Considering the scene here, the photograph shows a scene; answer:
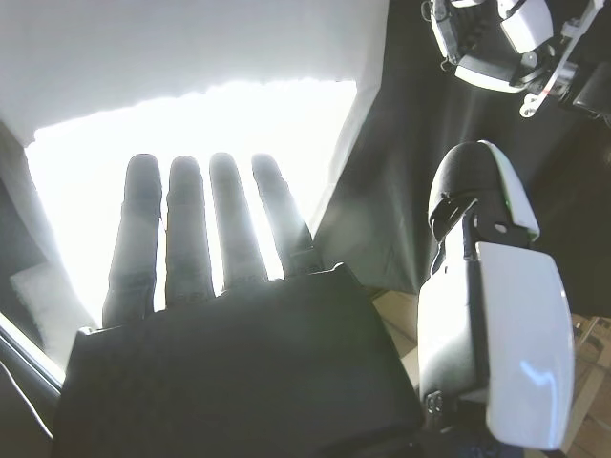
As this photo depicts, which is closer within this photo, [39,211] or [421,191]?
[39,211]

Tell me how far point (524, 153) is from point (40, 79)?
0.741 m

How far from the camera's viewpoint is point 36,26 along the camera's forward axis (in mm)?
245

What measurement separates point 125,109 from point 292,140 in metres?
0.251

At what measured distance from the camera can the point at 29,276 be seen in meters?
0.559

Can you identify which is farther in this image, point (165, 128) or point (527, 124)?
point (527, 124)

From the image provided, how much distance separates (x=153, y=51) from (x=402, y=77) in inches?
16.20

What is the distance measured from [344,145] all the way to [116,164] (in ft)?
1.306

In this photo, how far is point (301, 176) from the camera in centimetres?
59.5

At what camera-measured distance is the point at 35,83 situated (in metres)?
0.268

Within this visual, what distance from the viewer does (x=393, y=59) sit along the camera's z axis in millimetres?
514

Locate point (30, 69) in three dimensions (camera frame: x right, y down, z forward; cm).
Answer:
(-25.5, -16.2, 26.0)

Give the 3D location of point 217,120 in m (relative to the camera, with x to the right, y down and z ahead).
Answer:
(-0.120, -0.165, 0.399)

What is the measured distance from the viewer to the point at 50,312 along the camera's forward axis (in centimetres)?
59.2

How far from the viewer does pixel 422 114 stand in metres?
0.566

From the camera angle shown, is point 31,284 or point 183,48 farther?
point 31,284

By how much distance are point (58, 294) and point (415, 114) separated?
2.595ft

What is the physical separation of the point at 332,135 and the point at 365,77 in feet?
0.354

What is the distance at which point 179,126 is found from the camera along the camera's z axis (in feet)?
1.230

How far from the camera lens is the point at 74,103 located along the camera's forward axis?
297 mm

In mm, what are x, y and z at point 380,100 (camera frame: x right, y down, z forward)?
(136, -273, 567)
